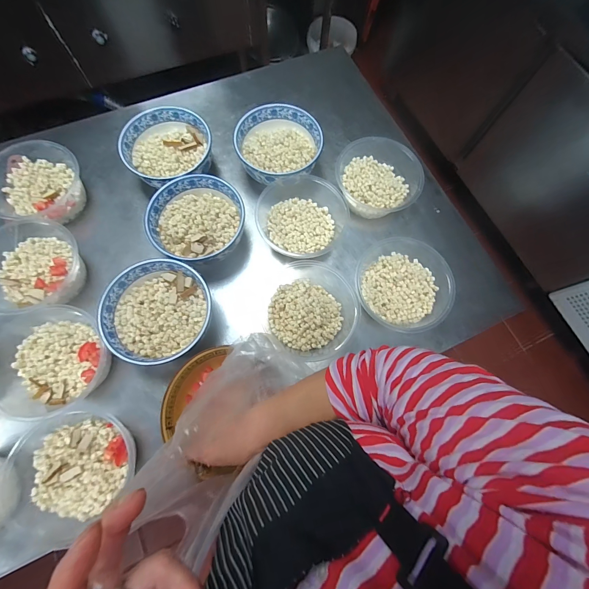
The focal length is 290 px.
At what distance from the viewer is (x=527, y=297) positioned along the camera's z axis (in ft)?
4.401

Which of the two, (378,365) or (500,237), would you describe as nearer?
(378,365)

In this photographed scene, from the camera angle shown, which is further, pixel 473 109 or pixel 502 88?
pixel 473 109

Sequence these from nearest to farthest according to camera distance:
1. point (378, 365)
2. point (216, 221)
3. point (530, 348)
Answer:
point (378, 365)
point (216, 221)
point (530, 348)

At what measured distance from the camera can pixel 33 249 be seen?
0.507 meters

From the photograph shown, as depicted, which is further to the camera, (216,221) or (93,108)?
(93,108)

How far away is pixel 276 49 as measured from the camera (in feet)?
5.099

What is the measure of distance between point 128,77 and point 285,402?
1556 mm

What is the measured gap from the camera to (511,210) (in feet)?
4.069

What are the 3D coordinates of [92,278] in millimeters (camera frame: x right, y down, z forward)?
(-391, -31, 553)

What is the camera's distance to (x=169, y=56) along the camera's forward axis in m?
1.282

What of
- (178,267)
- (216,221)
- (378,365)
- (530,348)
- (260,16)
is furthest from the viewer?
(530,348)

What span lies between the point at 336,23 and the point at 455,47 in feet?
2.177

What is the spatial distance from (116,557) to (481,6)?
5.653 ft

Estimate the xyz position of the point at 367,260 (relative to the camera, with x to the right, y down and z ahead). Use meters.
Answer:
(0.146, -0.067, 0.572)

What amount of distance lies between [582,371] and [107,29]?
2.390 m

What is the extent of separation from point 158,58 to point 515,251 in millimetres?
1800

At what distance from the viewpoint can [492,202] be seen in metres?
1.295

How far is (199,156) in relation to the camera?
57.1cm

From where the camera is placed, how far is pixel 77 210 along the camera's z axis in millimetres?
568

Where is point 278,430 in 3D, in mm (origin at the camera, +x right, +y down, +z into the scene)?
(-19, 157, 331)

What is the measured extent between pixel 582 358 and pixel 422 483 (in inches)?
61.00

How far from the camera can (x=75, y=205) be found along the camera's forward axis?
0.561 meters
